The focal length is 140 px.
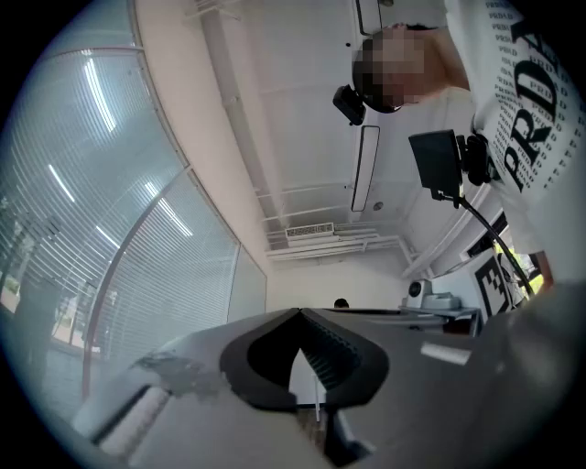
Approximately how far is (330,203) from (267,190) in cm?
108.6

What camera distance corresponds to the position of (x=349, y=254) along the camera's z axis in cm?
274.3

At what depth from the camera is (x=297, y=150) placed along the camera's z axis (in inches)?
66.81

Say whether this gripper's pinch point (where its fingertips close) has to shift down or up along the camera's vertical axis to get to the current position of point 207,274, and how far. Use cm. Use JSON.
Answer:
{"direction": "down", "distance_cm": 30.0}

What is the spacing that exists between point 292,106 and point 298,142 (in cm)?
45.5

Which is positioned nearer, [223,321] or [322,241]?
[223,321]

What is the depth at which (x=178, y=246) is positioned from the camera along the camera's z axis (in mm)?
806

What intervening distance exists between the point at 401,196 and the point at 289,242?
2309 mm

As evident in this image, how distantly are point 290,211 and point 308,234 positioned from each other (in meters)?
0.539

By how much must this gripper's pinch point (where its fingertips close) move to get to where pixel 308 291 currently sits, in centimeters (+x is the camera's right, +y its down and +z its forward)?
(24.3, 97.3, 227.2)

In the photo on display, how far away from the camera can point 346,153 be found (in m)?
1.712

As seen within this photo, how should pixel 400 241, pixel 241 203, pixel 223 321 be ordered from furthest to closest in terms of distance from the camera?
1. pixel 400 241
2. pixel 241 203
3. pixel 223 321

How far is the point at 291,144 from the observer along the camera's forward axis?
1.635 metres

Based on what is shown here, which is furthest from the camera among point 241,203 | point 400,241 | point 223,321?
point 400,241

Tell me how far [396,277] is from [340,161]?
2.454 m

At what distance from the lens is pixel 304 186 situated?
2.094 metres

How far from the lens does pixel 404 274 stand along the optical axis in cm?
225.8

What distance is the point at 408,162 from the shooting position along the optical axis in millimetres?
1724

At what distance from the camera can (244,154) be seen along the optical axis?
168.5 centimetres

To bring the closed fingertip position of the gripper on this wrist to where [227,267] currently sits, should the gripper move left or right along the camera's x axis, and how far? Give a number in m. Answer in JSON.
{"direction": "left", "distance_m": 0.733}

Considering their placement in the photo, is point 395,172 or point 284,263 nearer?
point 395,172

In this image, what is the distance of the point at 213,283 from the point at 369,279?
257.5 cm

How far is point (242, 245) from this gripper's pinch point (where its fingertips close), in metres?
1.765

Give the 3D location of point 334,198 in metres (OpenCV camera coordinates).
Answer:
(0.689, -0.627, 2.262)

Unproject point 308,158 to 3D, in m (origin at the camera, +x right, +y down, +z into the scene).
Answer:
(0.193, -1.075, 1.774)

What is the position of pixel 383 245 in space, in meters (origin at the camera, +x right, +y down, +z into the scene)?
(1.809, 0.205, 2.525)
